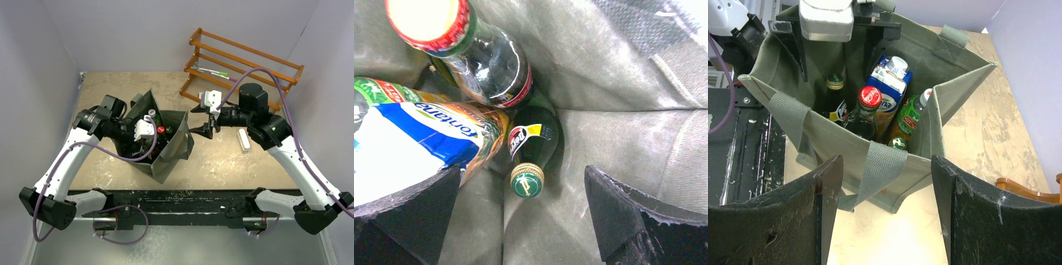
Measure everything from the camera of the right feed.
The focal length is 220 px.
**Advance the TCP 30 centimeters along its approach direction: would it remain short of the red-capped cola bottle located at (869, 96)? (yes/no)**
no

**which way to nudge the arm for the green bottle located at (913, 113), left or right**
Confirmed: right.

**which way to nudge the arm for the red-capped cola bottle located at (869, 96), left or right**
For the red-capped cola bottle located at (869, 96), it's left.

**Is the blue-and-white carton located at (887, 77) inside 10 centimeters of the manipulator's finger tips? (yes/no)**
no

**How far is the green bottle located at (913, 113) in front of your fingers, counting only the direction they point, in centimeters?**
Around 18.6 centimeters to go.

